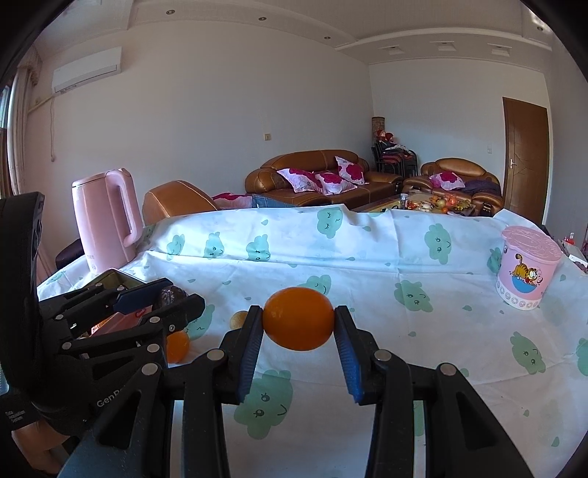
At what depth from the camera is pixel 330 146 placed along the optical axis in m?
3.201

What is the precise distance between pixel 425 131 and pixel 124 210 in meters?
4.304

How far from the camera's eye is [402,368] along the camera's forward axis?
0.209 feet

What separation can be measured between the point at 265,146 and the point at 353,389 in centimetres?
286.2

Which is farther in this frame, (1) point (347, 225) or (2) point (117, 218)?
(2) point (117, 218)

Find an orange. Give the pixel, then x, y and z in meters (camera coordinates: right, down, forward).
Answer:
[298,318], at (0.001, 0.032, 0.107)

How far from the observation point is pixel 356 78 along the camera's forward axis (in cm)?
315.7

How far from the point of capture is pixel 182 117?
181.5cm

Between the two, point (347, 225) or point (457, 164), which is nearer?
point (347, 225)

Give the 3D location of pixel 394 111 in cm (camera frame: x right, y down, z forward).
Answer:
(185.0, -267.4, 335.1)

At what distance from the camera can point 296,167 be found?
2.561m

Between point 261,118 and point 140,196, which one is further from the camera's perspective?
point 261,118

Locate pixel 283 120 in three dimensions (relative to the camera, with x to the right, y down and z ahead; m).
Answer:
(-0.174, -1.747, 2.589)

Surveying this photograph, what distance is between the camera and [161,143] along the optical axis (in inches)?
69.77

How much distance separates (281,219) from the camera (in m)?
0.375

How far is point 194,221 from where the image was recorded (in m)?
0.422

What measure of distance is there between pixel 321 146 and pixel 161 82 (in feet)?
7.814

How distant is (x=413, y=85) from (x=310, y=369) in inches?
181.96
